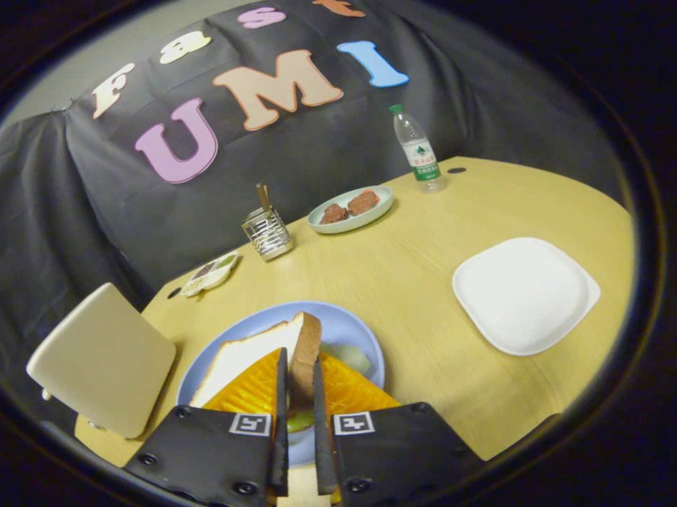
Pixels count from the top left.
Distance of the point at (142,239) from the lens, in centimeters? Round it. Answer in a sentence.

The z-distance from the camera to the point at (142,239) is 67 centimeters.

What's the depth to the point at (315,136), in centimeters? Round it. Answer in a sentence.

The distance from the camera to the point at (315,136) is 68 centimeters.

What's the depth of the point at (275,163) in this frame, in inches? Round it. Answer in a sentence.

The point at (275,163) appears at a camera distance of 27 inches.

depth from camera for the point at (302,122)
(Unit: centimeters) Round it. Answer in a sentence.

The depth of the point at (302,122) is 65 centimeters.

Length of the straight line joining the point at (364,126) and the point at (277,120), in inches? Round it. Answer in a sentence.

The 3D distance between the point at (364,126) and the point at (277,120) comes to 12 inches.

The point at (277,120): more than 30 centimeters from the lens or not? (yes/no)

Yes.

